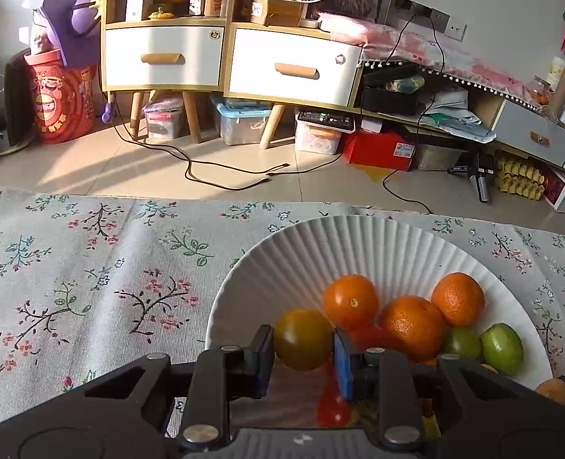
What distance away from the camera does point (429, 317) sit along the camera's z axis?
0.173 meters

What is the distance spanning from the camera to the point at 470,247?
0.954 feet

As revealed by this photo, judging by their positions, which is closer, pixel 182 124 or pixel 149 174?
pixel 149 174

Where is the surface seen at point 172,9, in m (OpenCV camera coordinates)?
(-0.343, -0.678, 0.849)

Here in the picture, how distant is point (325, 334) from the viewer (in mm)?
135

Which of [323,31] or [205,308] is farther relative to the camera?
[323,31]

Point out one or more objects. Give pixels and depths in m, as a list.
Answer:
- ribbed white plate (312, 241): 0.214 m
- yellow-green tomato (304, 338): 0.132 m

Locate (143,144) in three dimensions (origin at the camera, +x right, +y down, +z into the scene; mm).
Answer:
(-447, -279, 1015)

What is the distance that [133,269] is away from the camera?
0.217 m

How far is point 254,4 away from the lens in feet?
2.581

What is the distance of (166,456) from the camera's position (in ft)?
0.163

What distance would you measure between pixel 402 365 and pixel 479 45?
143.6 cm

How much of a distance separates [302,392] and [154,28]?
0.965 meters

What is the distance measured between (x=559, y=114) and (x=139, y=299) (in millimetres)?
1498

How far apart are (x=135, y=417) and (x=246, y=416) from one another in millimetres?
77

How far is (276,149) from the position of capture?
1.086 m

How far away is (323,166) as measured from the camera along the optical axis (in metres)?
1.045

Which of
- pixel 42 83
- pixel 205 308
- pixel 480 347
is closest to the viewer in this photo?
pixel 480 347
